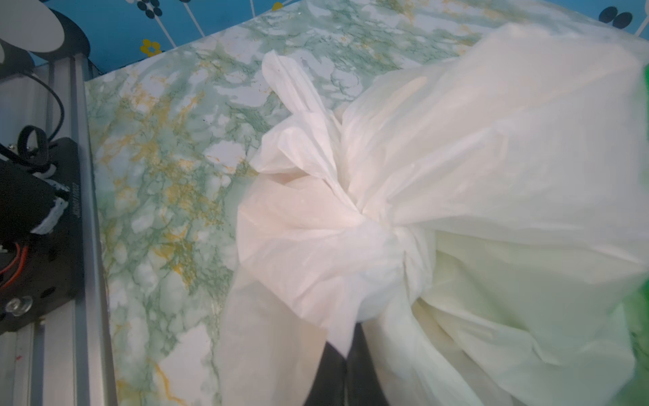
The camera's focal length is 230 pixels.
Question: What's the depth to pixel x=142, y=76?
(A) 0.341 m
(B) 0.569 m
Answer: A

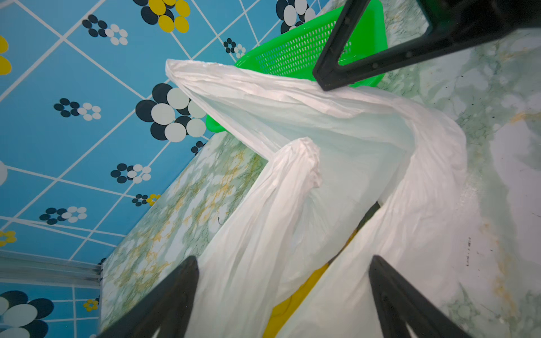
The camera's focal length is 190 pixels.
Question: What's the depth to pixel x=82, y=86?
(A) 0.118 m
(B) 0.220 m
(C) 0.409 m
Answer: C

